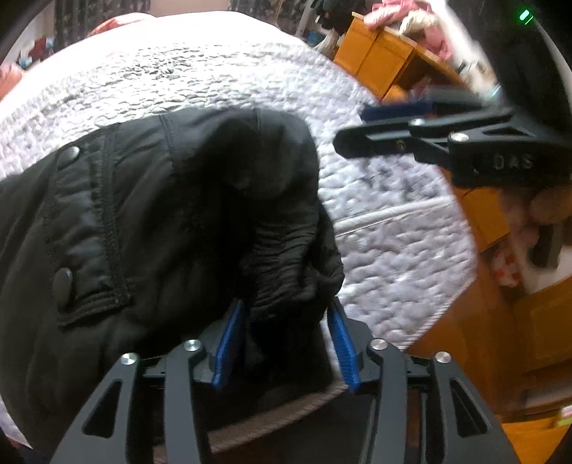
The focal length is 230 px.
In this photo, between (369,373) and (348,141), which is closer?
(369,373)

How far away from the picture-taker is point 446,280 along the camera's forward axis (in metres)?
0.266

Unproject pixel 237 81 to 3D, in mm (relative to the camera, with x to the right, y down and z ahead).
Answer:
(-83, -265, 322)

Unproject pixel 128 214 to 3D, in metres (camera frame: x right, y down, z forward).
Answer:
(-0.077, -0.010, 0.090)

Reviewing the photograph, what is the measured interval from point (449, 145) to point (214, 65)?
0.455 m

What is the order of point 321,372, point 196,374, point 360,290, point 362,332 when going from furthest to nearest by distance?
point 360,290 → point 321,372 → point 362,332 → point 196,374

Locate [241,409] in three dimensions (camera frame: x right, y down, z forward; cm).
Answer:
(-3.6, 14.1, 13.5)

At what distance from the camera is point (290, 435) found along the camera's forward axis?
0.132 metres

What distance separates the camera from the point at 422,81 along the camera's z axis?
1.224 m

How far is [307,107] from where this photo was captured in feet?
1.084

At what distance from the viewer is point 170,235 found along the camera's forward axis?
100 millimetres

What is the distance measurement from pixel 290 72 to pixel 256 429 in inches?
22.49

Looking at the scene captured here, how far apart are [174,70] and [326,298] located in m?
0.462

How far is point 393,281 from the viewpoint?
0.238m

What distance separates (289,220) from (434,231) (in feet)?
0.955

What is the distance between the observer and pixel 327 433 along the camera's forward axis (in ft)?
0.450

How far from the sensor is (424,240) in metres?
0.280

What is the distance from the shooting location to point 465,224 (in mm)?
340

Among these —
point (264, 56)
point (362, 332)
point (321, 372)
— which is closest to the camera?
point (362, 332)

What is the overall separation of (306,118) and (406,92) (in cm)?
177.1

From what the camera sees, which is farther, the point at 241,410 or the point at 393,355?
the point at 241,410

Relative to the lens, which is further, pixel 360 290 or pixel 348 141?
pixel 360 290

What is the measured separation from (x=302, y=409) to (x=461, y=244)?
1.198 feet
